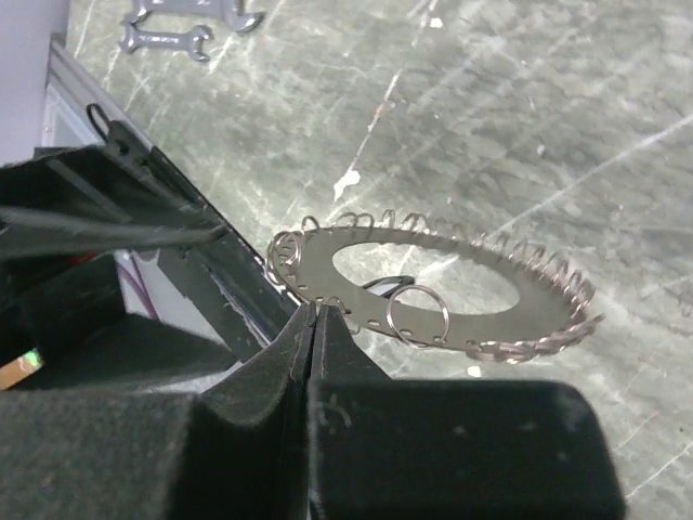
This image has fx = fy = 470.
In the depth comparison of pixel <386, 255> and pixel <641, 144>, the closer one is pixel <641, 144>.
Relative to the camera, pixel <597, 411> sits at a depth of 29.7 cm.
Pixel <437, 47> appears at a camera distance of 31.6 cm.
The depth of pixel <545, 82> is 28.0 cm.
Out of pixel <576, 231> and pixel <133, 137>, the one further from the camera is pixel <133, 137>.
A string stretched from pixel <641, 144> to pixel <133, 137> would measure 52.5 cm.
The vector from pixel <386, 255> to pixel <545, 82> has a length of 16.3 cm.
